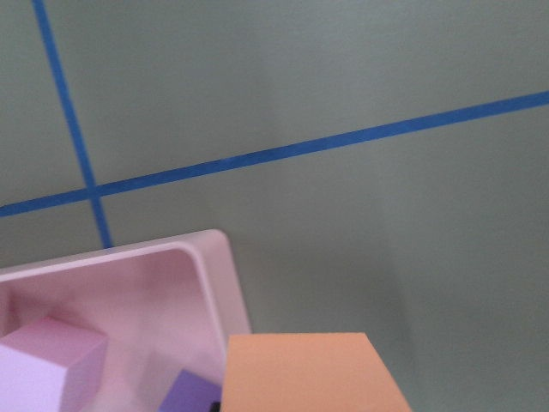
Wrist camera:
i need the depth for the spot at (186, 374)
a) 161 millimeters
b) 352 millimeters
b)
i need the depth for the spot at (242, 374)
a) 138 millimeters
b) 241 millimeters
a)
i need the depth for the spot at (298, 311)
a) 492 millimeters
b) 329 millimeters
b)
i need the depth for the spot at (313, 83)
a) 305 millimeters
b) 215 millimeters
a)
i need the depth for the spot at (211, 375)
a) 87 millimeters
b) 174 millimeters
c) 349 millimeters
c)
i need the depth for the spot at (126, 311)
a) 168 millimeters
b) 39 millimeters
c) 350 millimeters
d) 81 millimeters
c)
